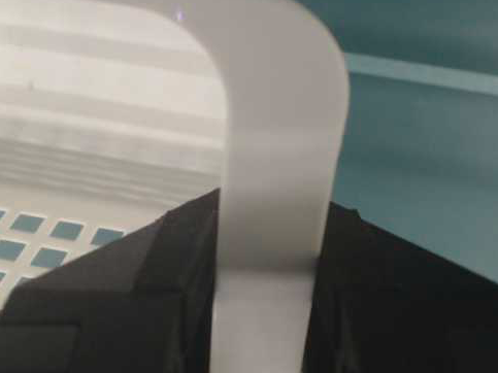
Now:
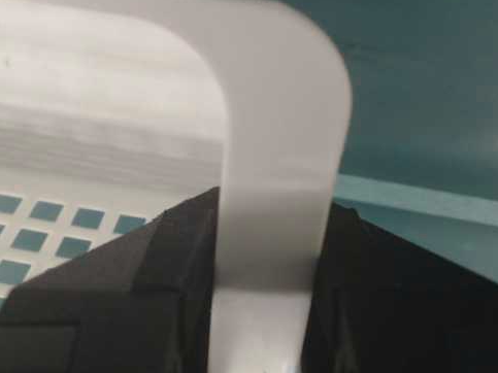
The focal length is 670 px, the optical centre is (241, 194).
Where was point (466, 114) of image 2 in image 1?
[440, 8]
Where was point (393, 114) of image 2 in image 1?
[392, 9]
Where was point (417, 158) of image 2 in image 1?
[409, 40]
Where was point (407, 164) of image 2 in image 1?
[402, 45]
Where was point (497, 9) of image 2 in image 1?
out of view
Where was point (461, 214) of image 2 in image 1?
[440, 82]
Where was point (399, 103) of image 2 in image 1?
[396, 1]
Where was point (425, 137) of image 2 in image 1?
[414, 25]
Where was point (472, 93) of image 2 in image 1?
out of view
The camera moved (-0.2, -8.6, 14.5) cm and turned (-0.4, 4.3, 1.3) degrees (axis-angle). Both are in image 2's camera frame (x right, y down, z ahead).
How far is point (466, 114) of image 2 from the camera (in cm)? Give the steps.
In image 1: (440, 8)
Lens distortion: small
With the camera's turn undone = (440, 8) rotated by (0.4, -4.3, -1.3) degrees = (382, 3)
Shift in y = 3 - 114 = -111 px
Pixels from centre = 3 - 194 = -191 px
Depth = (focal length * move down - pixels from centre * move ahead) / shift = (670 * (-8.6) - (-191) * 14.5) / (-111) = (-5762 - (-2769.5)) / (-111) = -2992.5 / (-111) = 27.0 cm
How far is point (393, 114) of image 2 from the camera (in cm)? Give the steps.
In image 1: (392, 9)
Lens distortion: small
With the camera's turn undone = (392, 9) rotated by (0.4, -4.3, -1.3) degrees = (336, 4)
Shift in y = 4 - 114 = -110 px
Pixels from centre = 4 - 194 = -190 px
Depth = (focal length * move down - pixels from centre * move ahead) / shift = (670 * (-8.6) - (-190) * 14.5) / (-110) = (-5762 - (-2755)) / (-110) = -3007 / (-110) = 27.3 cm
